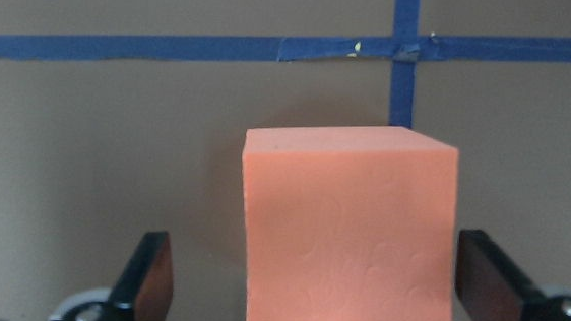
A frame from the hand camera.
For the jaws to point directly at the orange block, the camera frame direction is up.
